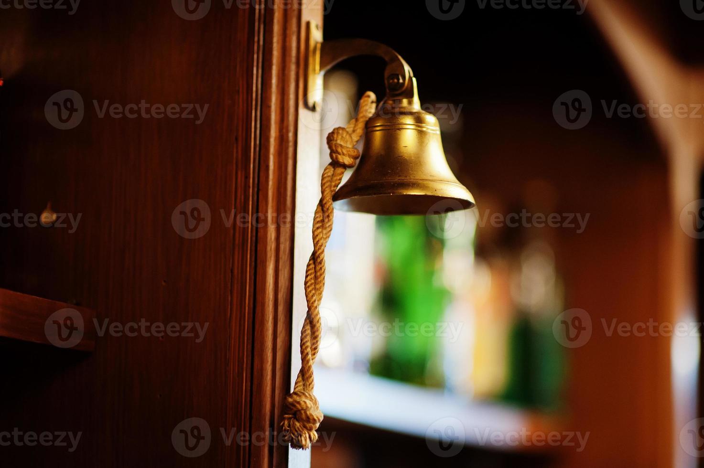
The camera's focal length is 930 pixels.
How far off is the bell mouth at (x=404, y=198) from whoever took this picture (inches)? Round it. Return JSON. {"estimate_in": 33}
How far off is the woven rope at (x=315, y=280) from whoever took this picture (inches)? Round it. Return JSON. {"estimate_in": 28}
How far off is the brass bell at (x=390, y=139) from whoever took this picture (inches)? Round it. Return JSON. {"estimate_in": 29}
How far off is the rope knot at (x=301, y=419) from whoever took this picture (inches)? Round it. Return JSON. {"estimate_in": 27}
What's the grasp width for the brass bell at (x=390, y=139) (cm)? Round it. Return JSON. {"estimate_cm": 10}
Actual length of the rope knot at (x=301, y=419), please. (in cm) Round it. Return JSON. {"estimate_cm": 4}
